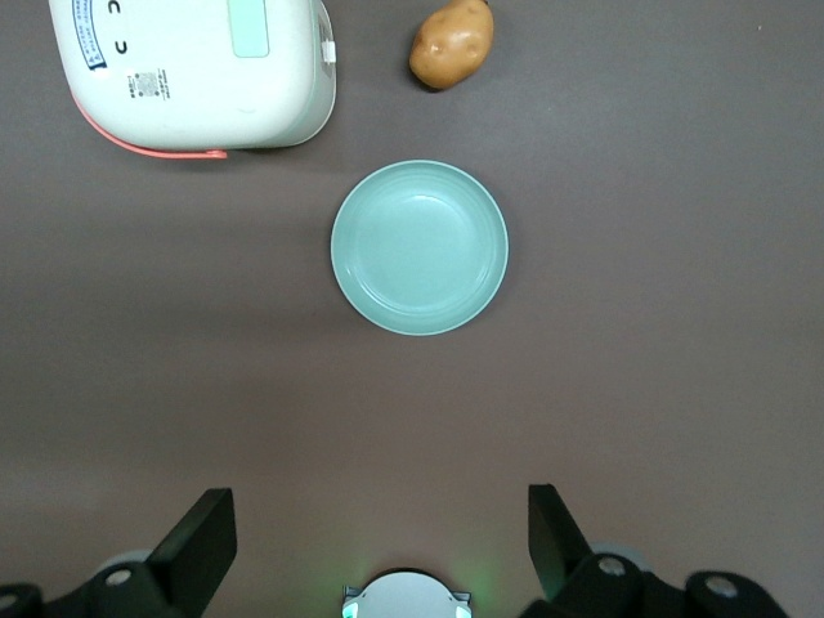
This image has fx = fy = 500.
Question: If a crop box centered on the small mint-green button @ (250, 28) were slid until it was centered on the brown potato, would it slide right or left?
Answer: Right.

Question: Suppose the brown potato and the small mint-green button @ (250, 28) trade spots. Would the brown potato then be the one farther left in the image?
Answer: Yes.

